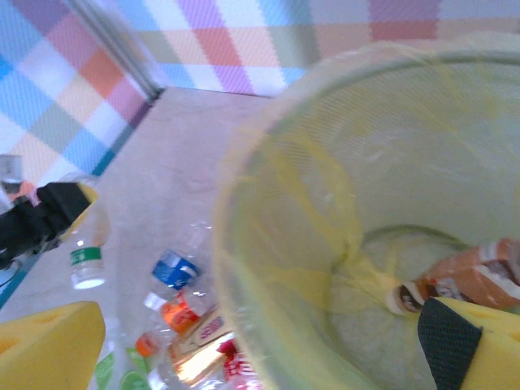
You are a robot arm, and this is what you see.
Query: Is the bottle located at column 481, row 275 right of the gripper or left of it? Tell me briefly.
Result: Right, judging by the image.
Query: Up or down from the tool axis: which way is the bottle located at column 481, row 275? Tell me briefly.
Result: Shift down.
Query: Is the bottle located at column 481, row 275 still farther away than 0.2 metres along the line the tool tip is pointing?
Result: no
